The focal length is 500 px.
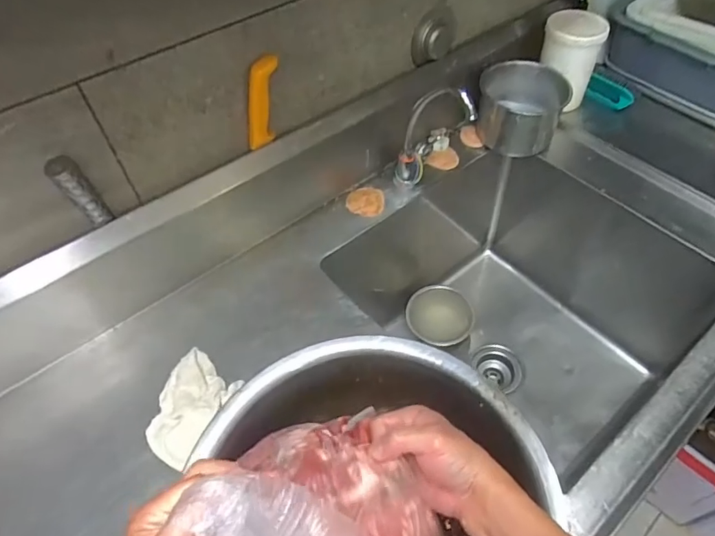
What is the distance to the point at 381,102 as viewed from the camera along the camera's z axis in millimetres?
901

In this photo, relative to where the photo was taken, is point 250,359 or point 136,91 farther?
point 250,359

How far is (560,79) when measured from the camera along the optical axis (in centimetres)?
95.6

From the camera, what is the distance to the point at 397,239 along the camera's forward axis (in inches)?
45.17

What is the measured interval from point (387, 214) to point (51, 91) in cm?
54.6

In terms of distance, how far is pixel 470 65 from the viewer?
3.155ft

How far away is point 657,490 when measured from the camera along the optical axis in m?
1.278

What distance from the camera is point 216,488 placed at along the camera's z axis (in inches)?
13.83

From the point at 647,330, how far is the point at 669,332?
0.176 ft

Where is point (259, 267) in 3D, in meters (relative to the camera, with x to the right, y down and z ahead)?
(-0.168, -0.001, 0.879)

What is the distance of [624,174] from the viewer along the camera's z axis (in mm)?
960

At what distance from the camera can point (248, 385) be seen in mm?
585

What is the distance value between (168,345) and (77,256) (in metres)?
0.179

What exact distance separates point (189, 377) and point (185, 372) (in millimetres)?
12

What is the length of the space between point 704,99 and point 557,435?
0.742 meters

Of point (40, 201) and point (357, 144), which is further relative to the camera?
point (357, 144)

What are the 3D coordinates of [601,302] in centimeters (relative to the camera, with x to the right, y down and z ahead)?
(57.4, 8.2, 114.7)

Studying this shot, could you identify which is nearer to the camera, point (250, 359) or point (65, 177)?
point (65, 177)

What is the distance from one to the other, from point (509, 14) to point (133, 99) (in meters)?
0.772

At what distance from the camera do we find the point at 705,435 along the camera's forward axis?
112.9 cm

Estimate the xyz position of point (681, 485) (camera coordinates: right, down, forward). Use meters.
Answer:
(0.810, 0.544, 1.207)

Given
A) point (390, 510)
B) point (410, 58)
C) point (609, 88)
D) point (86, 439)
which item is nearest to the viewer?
point (390, 510)

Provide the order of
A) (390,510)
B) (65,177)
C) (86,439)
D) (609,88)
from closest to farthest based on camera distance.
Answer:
(390,510) < (65,177) < (86,439) < (609,88)
